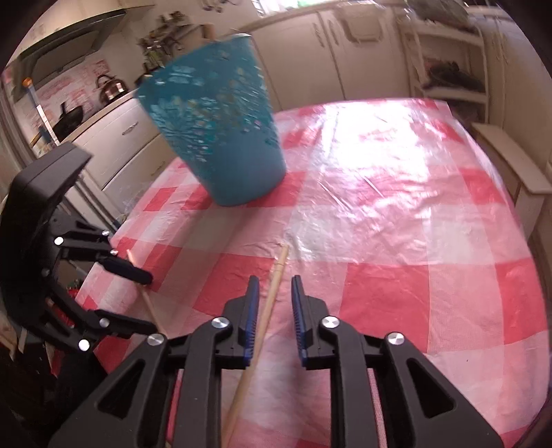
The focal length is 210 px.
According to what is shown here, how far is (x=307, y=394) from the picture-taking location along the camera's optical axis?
0.280 ft

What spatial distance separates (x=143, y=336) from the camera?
14.4cm

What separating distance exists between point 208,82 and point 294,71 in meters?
1.03

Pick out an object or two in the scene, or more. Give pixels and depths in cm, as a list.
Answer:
- table (414,276): 10.7 cm
- blue holder (214,128): 15.2 cm

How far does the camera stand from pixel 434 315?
0.09 m

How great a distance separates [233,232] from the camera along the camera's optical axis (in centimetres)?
19.5

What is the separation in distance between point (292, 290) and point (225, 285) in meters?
0.07

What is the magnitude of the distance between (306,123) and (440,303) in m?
0.31

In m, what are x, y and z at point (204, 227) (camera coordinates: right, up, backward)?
(-0.076, 0.003, -0.216)

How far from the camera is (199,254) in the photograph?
191 millimetres

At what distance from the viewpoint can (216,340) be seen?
7.1cm

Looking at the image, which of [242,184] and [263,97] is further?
[242,184]

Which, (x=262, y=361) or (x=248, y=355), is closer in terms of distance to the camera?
(x=248, y=355)

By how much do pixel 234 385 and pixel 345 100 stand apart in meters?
1.18

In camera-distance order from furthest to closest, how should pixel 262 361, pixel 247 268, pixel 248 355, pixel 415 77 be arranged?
pixel 415 77 > pixel 247 268 > pixel 262 361 > pixel 248 355

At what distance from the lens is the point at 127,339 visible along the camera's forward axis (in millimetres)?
145

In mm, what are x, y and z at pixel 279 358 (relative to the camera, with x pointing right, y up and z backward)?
(2, -72, -105)

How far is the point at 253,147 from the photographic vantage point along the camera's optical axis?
0.18 metres
